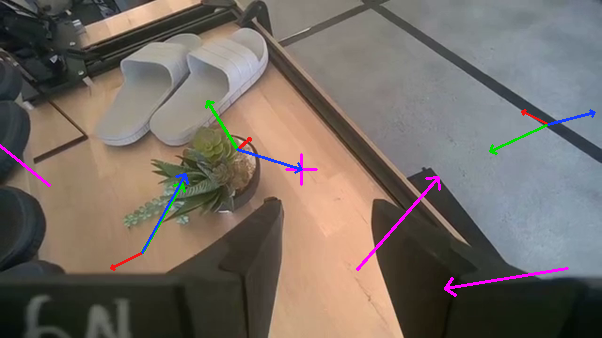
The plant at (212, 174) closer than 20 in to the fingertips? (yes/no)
Yes
